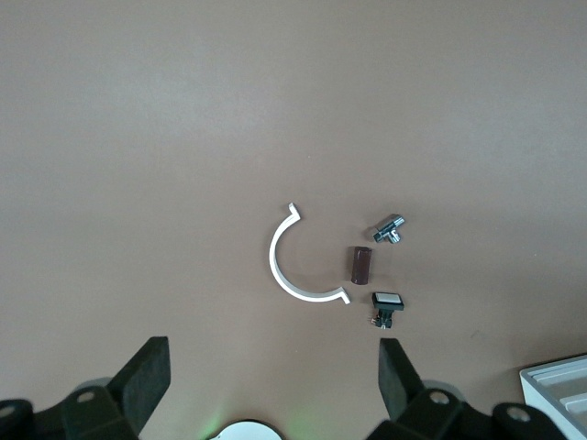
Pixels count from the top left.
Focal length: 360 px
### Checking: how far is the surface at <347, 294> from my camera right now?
The camera is 63.8 cm from the surface at <347, 294>.

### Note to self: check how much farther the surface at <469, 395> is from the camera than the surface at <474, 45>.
12.5 cm, approximately.

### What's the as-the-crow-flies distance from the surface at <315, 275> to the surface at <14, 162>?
56.0 cm

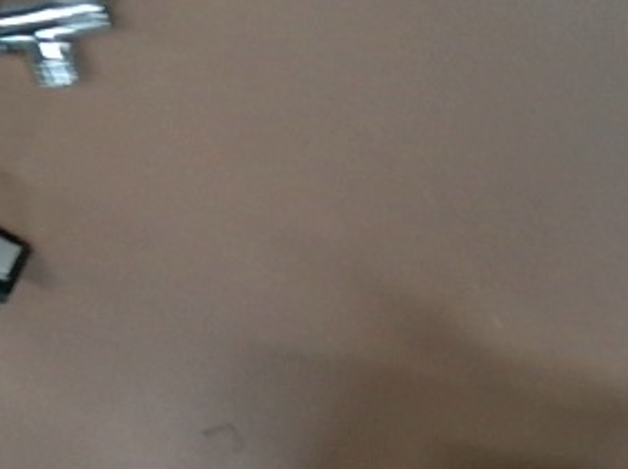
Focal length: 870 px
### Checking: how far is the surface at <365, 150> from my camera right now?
The camera is 39.9 cm from the surface at <365, 150>.

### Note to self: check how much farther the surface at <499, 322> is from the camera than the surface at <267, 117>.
6.5 cm, approximately.

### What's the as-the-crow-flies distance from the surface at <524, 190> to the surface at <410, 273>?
6.8 cm

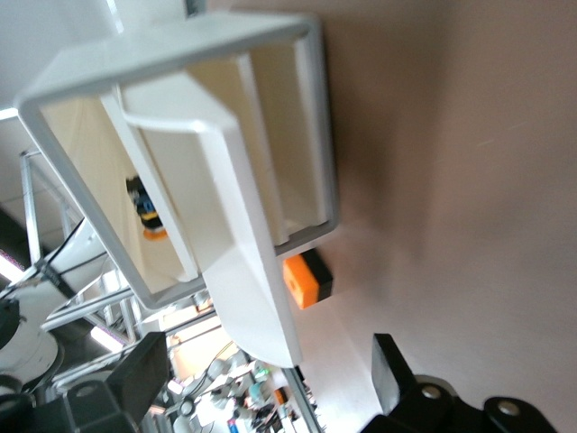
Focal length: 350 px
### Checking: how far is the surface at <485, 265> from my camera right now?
The camera is 27.8 cm from the surface at <485, 265>.

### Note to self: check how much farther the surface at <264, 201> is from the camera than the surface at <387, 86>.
14.7 cm, approximately.

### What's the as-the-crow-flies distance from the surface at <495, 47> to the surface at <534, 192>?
9.2 cm

